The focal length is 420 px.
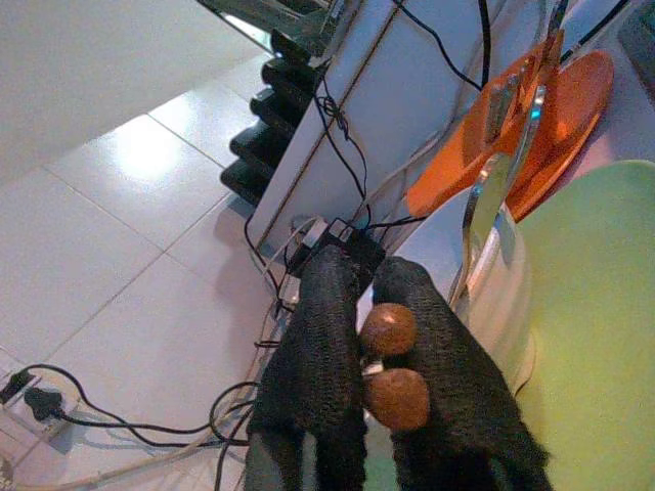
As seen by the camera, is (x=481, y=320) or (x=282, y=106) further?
(x=282, y=106)

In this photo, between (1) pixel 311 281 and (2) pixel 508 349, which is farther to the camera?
(2) pixel 508 349

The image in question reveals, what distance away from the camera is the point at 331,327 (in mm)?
69

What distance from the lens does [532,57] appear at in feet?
0.974

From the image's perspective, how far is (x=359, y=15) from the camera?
19.26 inches

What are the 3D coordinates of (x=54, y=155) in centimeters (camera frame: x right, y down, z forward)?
(-54.5, -17.8, 80.7)

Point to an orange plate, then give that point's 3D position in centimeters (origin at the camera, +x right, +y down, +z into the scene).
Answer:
(573, 102), at (20.3, -11.8, 33.6)

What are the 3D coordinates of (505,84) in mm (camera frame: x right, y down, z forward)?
(120, -110, 276)

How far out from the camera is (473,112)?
17.18 inches

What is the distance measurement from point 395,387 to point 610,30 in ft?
1.594

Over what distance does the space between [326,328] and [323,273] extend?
0.017 m

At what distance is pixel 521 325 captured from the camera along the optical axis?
16.8cm

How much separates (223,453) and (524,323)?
1.863ft

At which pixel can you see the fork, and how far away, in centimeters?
(491, 195), 15.4 centimeters

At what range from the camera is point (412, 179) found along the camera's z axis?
61.3 cm

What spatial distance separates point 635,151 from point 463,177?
108mm

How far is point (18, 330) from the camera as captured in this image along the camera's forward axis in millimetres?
604

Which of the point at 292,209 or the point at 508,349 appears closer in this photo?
the point at 508,349

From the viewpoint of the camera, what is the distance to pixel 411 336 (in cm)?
7.0
